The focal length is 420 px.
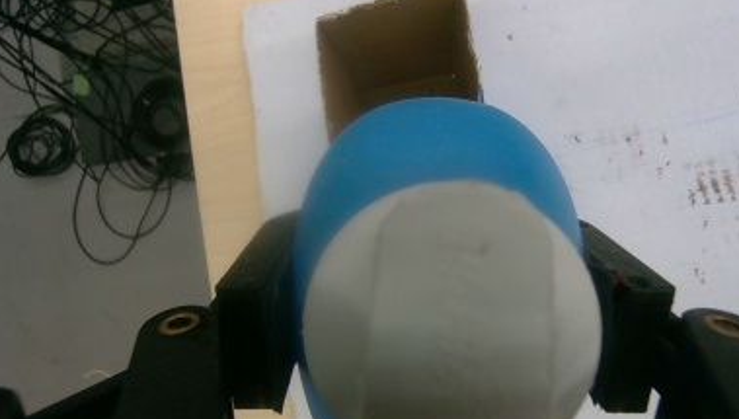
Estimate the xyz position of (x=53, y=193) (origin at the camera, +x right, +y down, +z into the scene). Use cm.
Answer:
(-97.9, -4.8, 133.5)

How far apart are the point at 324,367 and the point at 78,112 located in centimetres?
151.5

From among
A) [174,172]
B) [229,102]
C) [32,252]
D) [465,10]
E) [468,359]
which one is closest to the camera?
[468,359]

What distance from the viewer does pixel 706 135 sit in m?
0.378

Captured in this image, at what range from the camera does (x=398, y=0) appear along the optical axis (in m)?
0.274

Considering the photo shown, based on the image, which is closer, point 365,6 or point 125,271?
point 365,6

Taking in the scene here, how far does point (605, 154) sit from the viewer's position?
1.295 ft

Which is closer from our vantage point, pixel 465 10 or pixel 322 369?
pixel 322 369

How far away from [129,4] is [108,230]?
0.656m

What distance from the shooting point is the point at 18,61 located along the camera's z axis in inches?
52.80

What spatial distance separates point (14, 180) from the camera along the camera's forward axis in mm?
1370

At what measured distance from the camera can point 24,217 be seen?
136.0 cm

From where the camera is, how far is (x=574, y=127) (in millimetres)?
401

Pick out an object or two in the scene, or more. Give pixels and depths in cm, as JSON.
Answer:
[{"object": "cap", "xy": [451, 316], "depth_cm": 5.6}, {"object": "box", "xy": [398, 61], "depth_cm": 37.2}]

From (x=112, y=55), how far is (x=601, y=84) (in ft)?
4.243

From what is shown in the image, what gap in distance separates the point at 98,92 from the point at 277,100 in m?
1.046

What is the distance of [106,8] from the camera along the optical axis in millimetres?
1224

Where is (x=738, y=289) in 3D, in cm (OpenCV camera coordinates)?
(33.6, 7.3, 37.2)
